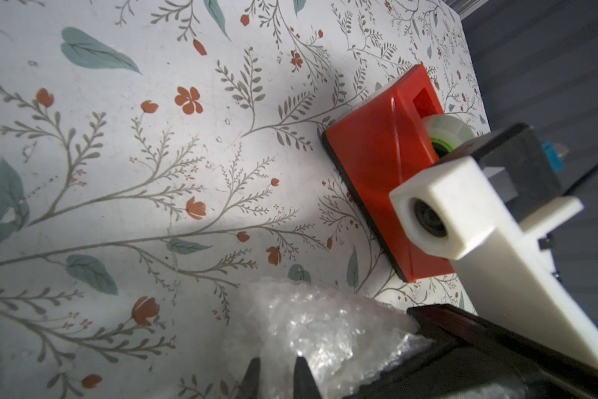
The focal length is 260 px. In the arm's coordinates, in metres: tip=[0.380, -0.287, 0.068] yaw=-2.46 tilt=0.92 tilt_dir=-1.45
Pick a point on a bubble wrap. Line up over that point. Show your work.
Bubble wrap: pixel (323, 326)
Spot straight below the gripper: (276, 370)
Offset right in the picture ≈ 0.019 m
Offset up in the picture ≈ 0.014 m
Picture right, in the arm's axes = (cos(yaw), sin(yaw)) = (cos(-2.46), sin(-2.46)) = (-0.777, -0.630)
Picture up, in the arm's axes = (-sin(yaw), cos(yaw)) = (0.630, -0.777)
Move = offset right × picture right + offset up × picture up = 0.019 × (-0.777, -0.630) + 0.014 × (0.630, -0.777) = (-0.006, -0.023) m
New position = tip + move = (0.380, -0.287) + (-0.006, -0.023) = (0.374, -0.310) m
Distance to move = √((-0.006)² + (-0.023)²) = 0.024 m
Lined up already (within 0.02 m)? 0.024 ≥ 0.02, so no
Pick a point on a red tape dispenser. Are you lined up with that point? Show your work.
Red tape dispenser: pixel (381, 176)
Spot straight below the gripper: (276, 370)
Offset right in the picture ≈ 0.105 m
Offset up in the picture ≈ 0.108 m
Picture right, in the arm's axes = (cos(yaw), sin(yaw)) = (cos(-2.46), sin(-2.46)) = (-0.777, -0.630)
Picture up, in the arm's axes = (-sin(yaw), cos(yaw)) = (0.630, -0.777)
Move = offset right × picture right + offset up × picture up = 0.105 × (-0.777, -0.630) + 0.108 × (0.630, -0.777) = (-0.014, -0.150) m
New position = tip + move = (0.380, -0.287) + (-0.014, -0.150) = (0.366, -0.437) m
Distance to move = √((-0.014)² + (-0.150)²) = 0.151 m
Lined up (within 0.02 m)? 0.151 ≥ 0.02, so no
